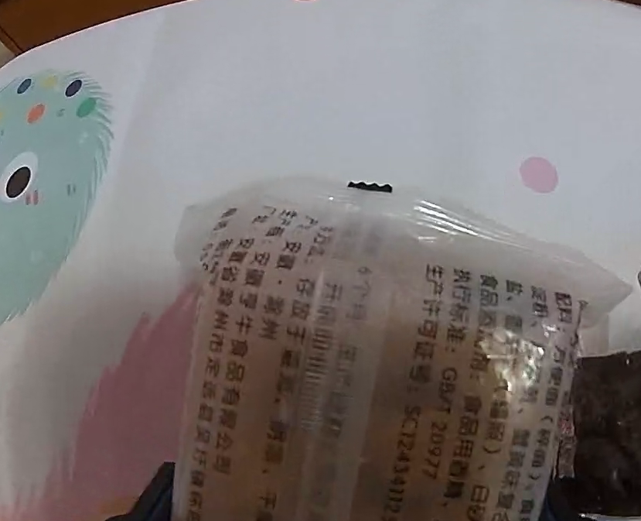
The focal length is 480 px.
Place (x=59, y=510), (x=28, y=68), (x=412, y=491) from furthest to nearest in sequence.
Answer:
1. (x=28, y=68)
2. (x=59, y=510)
3. (x=412, y=491)

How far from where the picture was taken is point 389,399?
0.242 feet

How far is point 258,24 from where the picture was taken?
166mm

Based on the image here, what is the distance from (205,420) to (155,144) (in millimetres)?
108

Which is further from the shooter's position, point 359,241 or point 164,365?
point 164,365

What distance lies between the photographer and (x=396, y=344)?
0.075m

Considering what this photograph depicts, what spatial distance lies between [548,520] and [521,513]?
16 millimetres

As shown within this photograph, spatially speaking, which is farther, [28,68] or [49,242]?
[28,68]

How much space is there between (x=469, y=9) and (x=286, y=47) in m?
0.070

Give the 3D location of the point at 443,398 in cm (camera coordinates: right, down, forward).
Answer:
(2.0, 2.2, 7.3)

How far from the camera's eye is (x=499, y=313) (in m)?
0.076

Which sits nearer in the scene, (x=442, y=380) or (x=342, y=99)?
(x=442, y=380)

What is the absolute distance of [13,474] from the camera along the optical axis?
0.409 ft

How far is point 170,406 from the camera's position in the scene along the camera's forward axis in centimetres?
12.5

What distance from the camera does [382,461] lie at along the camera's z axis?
0.236 feet

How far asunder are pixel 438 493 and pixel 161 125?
0.469 ft

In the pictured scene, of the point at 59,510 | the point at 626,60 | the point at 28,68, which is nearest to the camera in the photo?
the point at 59,510

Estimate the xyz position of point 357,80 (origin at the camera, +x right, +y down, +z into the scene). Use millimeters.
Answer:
(11, -60, 150)

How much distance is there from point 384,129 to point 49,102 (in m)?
0.140

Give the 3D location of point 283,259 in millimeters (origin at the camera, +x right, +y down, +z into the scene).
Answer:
(-7, 0, 84)

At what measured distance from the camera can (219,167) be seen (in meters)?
0.146

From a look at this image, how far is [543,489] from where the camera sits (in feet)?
0.228

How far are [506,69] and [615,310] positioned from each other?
8.7 cm
